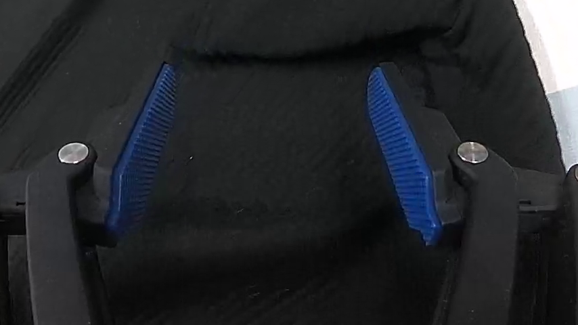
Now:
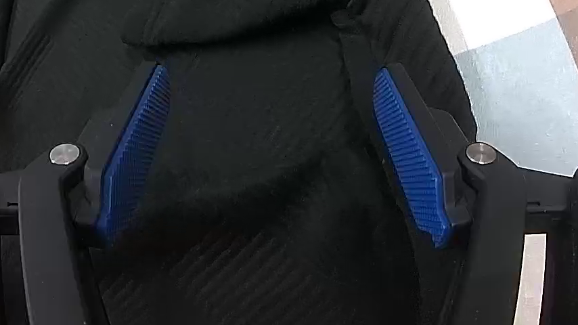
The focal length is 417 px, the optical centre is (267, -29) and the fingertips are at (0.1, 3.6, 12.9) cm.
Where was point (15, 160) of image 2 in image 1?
[33, 159]
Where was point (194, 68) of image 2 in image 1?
[252, 85]
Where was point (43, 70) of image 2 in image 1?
[69, 63]
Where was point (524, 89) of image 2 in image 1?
out of view
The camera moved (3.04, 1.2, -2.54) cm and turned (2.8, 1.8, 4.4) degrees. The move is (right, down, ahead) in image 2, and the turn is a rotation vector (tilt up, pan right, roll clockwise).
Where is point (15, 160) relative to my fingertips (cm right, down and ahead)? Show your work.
Same point in image 1: (33, 159)
Lens distortion: large, but it mostly cancels out here
Corrected for the turn = (33, 159) rotated by (-2.8, -1.8, -4.4) degrees = (26, 207)
Parallax in y = 207 - 160 = 47 px
Pixels from centre = 207 - (-29) = 236 px
Depth = (focal length · move down - pixels from centre · move ahead) / parallax = (417 · 1.2 - 236 · (-2.54)) / 47 = (500.4 - (-599.44)) / 47 = 1099.84 / 47 = 23.4 cm
Right of the camera ≈ -17.9 cm
Down from the camera ≈ 13.5 cm
Offset = (right, down, depth) - fingertips = (-17.9, 13.5, 23.4) - (0.1, 3.6, 12.9) = (-18.0, 9.9, 10.5) cm
Would closing now pinch that exact spot? no
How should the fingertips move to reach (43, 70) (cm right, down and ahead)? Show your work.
Same point in image 1: (69, 63)
Lens distortion: large, but it mostly cancels out here
Corrected for the turn = (69, 63) rotated by (-2.8, -1.8, -4.4) degrees = (59, 102)
Parallax in y = 102 - 70 = 32 px
Pixels from centre = 102 - (-29) = 131 px
Depth = (focal length · move down - pixels from centre · move ahead) / parallax = (417 · 1.2 - 131 · (-2.54)) / 32 = (500.4 - (-332.74)) / 32 = 833.14 / 32 = 26.0 cm
Right of the camera ≈ -16.0 cm
Down from the camera ≈ 7.0 cm
Offset = (right, down, depth) - fingertips = (-16.0, 7.0, 26.0) - (0.1, 3.6, 12.9) = (-16.1, 3.4, 13.1) cm
Would closing now pinch that exact spot? no
